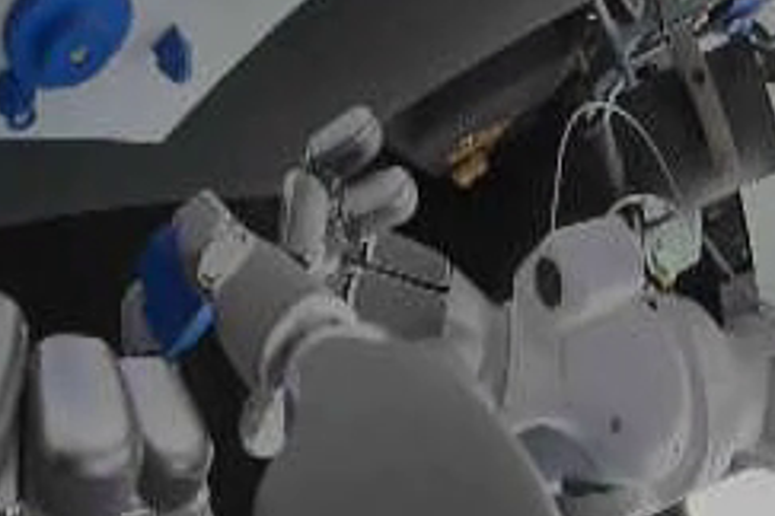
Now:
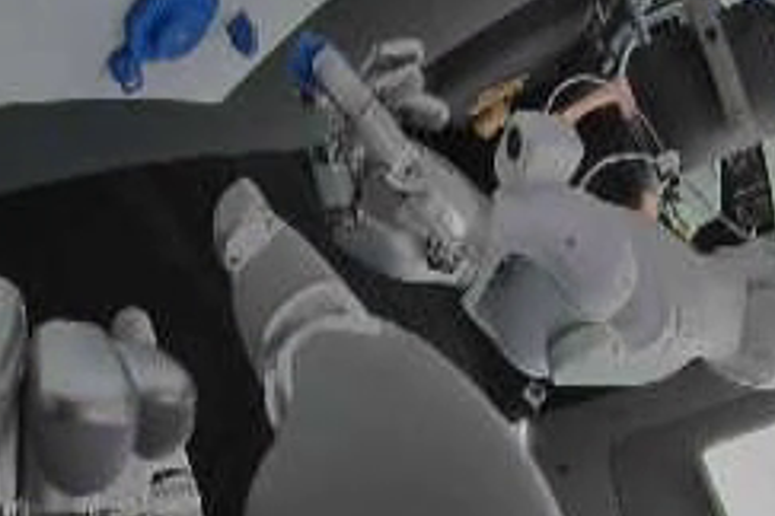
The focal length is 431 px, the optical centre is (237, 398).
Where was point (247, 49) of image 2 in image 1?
[181, 76]
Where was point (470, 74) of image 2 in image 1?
[446, 121]
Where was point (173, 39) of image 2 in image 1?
[71, 57]
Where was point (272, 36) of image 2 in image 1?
[216, 61]
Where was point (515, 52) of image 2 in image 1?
[495, 98]
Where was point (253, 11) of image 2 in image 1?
[185, 25]
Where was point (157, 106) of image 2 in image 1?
[80, 146]
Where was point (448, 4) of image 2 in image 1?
[430, 35]
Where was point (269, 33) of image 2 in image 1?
[209, 56]
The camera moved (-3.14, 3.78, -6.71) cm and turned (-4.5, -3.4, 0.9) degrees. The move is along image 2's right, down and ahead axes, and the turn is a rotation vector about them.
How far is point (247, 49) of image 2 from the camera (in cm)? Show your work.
Same point in image 1: (181, 76)
Lens distortion: too large to triangulate
Estimated depth ~ 27.0 cm
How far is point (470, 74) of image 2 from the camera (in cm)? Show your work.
Same point in image 1: (446, 121)
Lens distortion: too large to triangulate
Estimated depth ~ 130.4 cm
